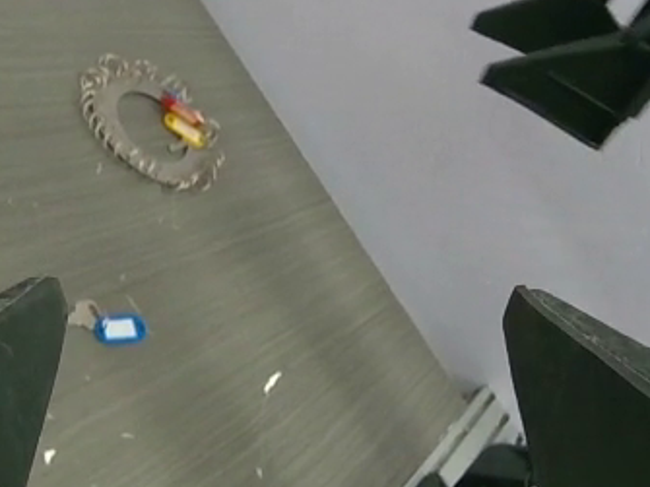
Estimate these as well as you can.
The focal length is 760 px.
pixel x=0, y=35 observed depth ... 67 centimeters
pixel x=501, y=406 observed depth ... 98 centimeters
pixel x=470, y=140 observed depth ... 91 centimeters
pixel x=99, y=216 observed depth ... 64 centimeters
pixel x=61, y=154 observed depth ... 65 centimeters
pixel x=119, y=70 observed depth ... 77 centimeters
